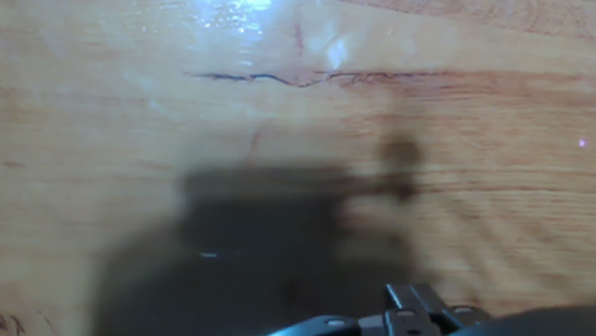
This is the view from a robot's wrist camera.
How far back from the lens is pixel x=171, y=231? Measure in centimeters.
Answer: 42.0
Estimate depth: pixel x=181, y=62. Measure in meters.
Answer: 0.402
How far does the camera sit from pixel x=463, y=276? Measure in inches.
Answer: 17.6
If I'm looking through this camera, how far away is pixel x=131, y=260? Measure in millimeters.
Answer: 421
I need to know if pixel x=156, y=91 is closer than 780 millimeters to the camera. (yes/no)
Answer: Yes.
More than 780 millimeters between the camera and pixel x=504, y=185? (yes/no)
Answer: No.
